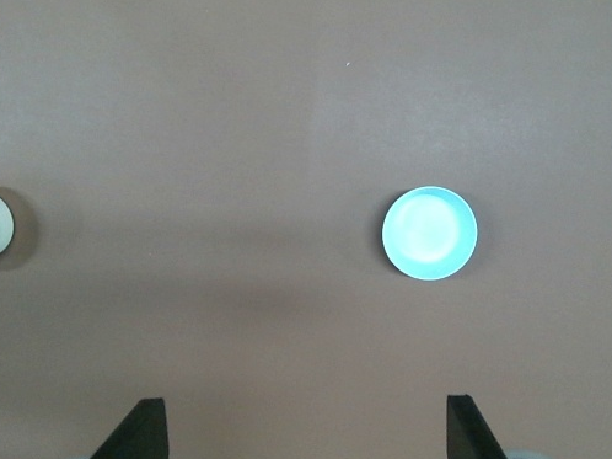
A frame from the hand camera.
How much distance separates the camera from the spot at pixel [542, 446]? Tell me briefly.

Approximately 25.5 inches.

I'd like the distance from the camera to the spot at pixel [343, 170]. Tell me briefly.

About 24.8 inches.

Distance of the spot at pixel [53, 276] relative to the spot at pixel [543, 372]? Answer in a sentence.

They're about 27.5 inches apart.

Please determine how far apart the spot at pixel [542, 446] and the spot at pixel [143, 102] are. Tell me briefly.

28.7 inches

How far apart, point to point, are the spot at pixel [382, 340] and the spot at pixel [343, 170]? Tell me briefly.

About 9.4 inches, straight-line.

What distance separates the spot at pixel [382, 340] from the camera? Answer in a sentence.

Its depth is about 25.7 inches.

What's the camera's distance to the spot at pixel [143, 102]? Answer in a sentence.

I'd say 25.4 inches.

Checking: how far is the spot at pixel [543, 372] from my camera right now? Answer in a sentence.

I'd say 25.0 inches.

